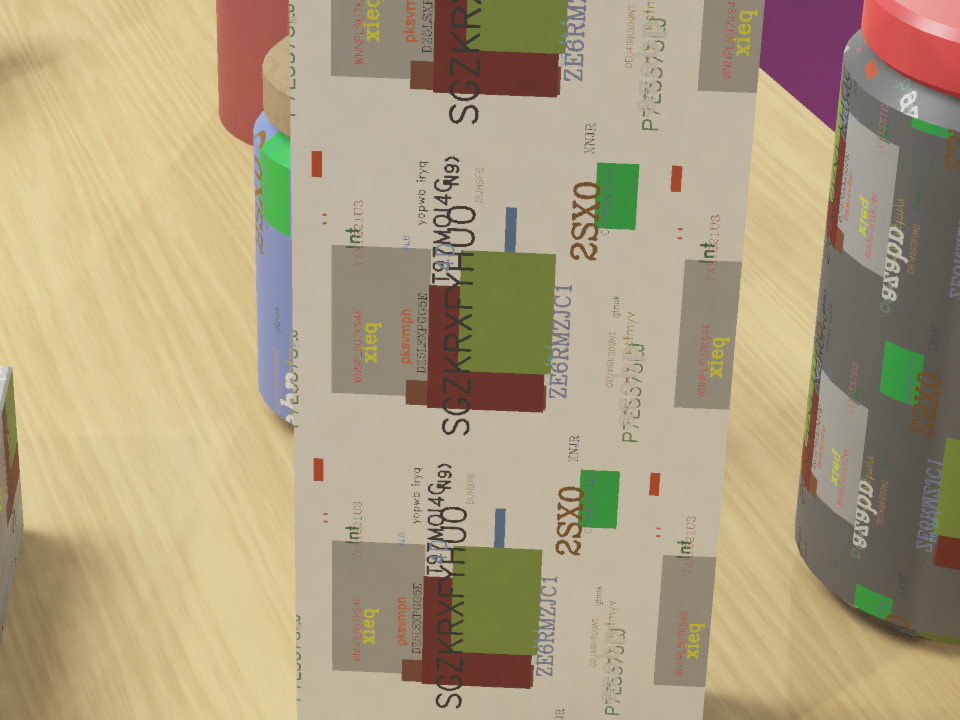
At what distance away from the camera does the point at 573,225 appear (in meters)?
0.488

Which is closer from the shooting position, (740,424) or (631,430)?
(631,430)

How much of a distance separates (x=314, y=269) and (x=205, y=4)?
0.467m

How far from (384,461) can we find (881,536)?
0.136 meters

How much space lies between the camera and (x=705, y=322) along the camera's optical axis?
497 millimetres

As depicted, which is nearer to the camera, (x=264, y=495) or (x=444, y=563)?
(x=444, y=563)

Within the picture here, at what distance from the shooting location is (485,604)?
1.746 ft

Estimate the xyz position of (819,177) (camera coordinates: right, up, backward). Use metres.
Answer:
(0.110, 0.059, -0.825)

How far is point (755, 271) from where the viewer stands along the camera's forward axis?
76.6cm

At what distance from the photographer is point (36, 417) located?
0.680 metres

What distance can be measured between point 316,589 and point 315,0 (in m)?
0.131

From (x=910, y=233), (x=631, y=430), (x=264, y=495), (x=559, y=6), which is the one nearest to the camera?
(x=559, y=6)

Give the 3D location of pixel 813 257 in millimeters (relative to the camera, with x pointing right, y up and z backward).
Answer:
(102, 31, -775)

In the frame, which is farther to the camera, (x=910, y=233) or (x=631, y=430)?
(x=910, y=233)

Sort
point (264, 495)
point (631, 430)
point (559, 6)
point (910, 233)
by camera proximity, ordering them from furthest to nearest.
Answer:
point (264, 495) > point (910, 233) > point (631, 430) > point (559, 6)

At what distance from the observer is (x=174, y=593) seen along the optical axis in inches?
24.03

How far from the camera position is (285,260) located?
64.7 centimetres

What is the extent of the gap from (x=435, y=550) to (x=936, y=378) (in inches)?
4.79

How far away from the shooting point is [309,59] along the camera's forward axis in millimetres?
473

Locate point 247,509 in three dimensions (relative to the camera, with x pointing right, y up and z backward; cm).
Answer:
(-5.9, -3.8, -64.3)

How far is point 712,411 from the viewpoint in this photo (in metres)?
0.507

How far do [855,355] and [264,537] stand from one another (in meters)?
0.156
